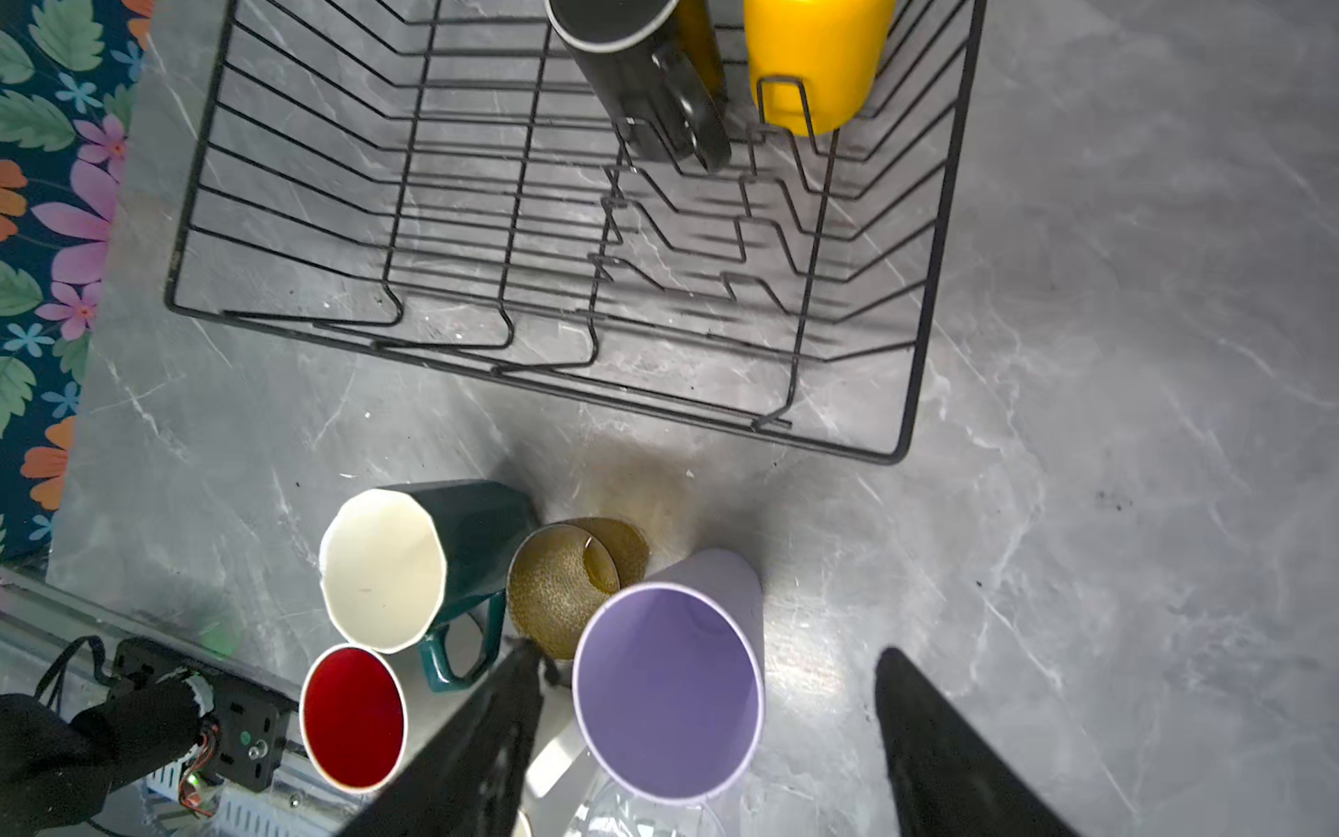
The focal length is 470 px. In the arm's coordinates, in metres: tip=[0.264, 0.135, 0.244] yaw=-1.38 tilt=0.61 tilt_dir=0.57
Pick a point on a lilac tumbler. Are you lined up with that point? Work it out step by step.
Lilac tumbler: at (667, 675)
Where the gripper would land, going straight down: (781, 516)
Offset right in the image ≈ -0.059 m
Offset up in the image ≈ -0.075 m
Image right, in the arm's axes = (cos(yaw), sin(yaw)) = (cos(-1.38), sin(-1.38)) = (0.190, -0.982)
Image up, in the arm's axes = (-sin(yaw), cos(yaw)) = (0.982, 0.190)
Move = offset right * image right + offset up * image up = -0.059 * (0.190, -0.982) + (-0.075) * (0.982, 0.190) = (-0.085, 0.044) m
Goal = tip + move = (0.264, 0.135) + (-0.085, 0.044) = (0.179, 0.179) m
Distance to move = sqrt((-0.085)^2 + 0.044^2) = 0.096 m
Lined up (within 0.02 m)? 0.096 >= 0.02, so no
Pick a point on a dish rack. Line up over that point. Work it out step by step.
Dish rack: at (425, 213)
Where the gripper would land, going straight down: (781, 516)
Offset right in the image ≈ -0.294 m
Offset up in the image ≈ 0.230 m
Image right, in the arm's axes = (cos(yaw), sin(yaw)) = (cos(-1.38), sin(-1.38)) = (0.190, -0.982)
Image up, in the arm's axes = (-sin(yaw), cos(yaw)) = (0.982, 0.190)
Move = offset right * image right + offset up * image up = -0.294 * (0.190, -0.982) + 0.230 * (0.982, 0.190) = (0.170, 0.332) m
Goal = tip + move = (0.264, 0.135) + (0.170, 0.332) = (0.434, 0.467) m
Distance to move = sqrt(0.170^2 + 0.332^2) = 0.373 m
Lined up to begin with (within 0.02 m)? 0.373 >= 0.02, so no
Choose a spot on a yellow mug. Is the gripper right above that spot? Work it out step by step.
Yellow mug: at (816, 42)
Where the gripper would land, going straight down: (781, 516)
Offset right in the image ≈ 0.028 m
Offset up in the image ≈ 0.229 m
Image right, in the arm's axes = (cos(yaw), sin(yaw)) = (cos(-1.38), sin(-1.38)) = (0.190, -0.982)
Image up, in the arm's axes = (-sin(yaw), cos(yaw)) = (0.982, 0.190)
Move = offset right * image right + offset up * image up = 0.028 * (0.190, -0.982) + 0.229 * (0.982, 0.190) = (0.230, 0.016) m
Goal = tip + move = (0.264, 0.135) + (0.230, 0.016) = (0.494, 0.151) m
Distance to move = sqrt(0.230^2 + 0.016^2) = 0.231 m
Lined up (within 0.02 m)? 0.231 >= 0.02, so no
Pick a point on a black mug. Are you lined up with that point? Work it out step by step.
Black mug: at (644, 50)
Where the gripper would land, going straight down: (781, 516)
Offset right in the image ≈ -0.054 m
Offset up in the image ≈ 0.225 m
Image right, in the arm's axes = (cos(yaw), sin(yaw)) = (cos(-1.38), sin(-1.38)) = (0.190, -0.982)
Image up, in the arm's axes = (-sin(yaw), cos(yaw)) = (0.982, 0.190)
Move = offset right * image right + offset up * image up = -0.054 * (0.190, -0.982) + 0.225 * (0.982, 0.190) = (0.211, 0.096) m
Goal = tip + move = (0.264, 0.135) + (0.211, 0.096) = (0.475, 0.231) m
Distance to move = sqrt(0.211^2 + 0.096^2) = 0.232 m
Lined up (within 0.02 m)? 0.232 >= 0.02, so no
